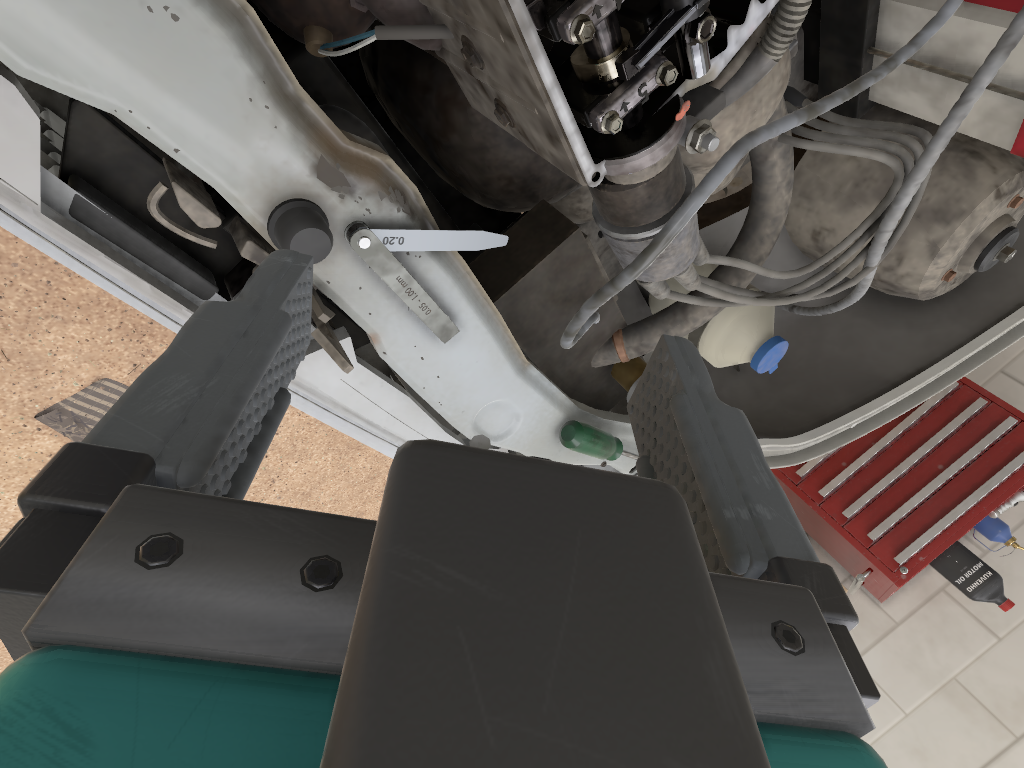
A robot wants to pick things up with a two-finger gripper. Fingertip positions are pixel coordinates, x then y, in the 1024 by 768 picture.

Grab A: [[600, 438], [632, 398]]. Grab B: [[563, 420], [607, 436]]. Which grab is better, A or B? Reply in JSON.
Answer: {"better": "B", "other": "finger_hits_object"}

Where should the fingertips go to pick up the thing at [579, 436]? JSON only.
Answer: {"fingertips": [[572, 452], [603, 412]]}

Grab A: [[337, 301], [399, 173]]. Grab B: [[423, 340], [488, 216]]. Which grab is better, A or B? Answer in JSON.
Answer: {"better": "B", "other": "blocked"}

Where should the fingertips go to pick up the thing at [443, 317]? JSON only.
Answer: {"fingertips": [[384, 317], [453, 198]]}

